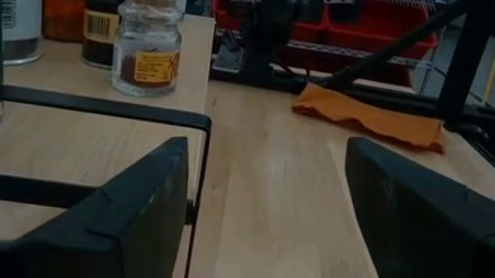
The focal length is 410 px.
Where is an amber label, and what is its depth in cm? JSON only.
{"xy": [155, 66], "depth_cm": 24.7}
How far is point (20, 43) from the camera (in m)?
0.262
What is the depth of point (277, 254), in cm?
35.1
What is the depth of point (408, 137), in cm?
62.0
